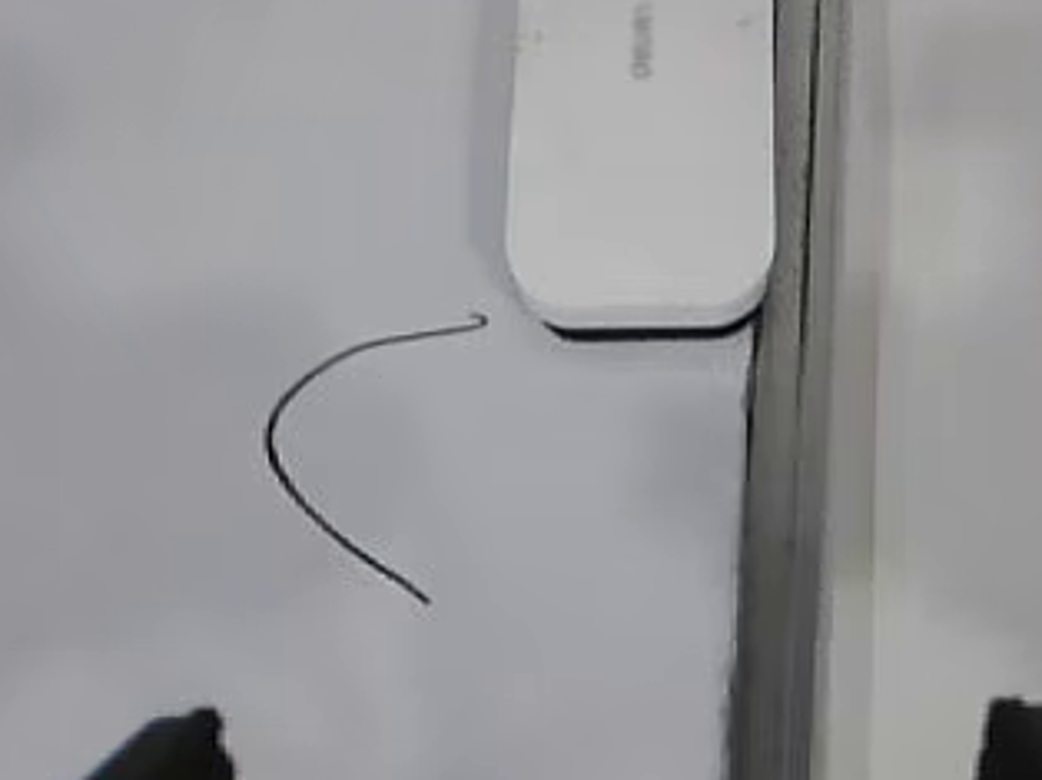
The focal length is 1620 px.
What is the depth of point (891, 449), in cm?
37.7
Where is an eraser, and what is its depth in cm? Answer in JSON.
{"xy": [638, 101], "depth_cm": 39.0}
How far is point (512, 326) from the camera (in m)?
0.391
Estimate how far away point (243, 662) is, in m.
0.359
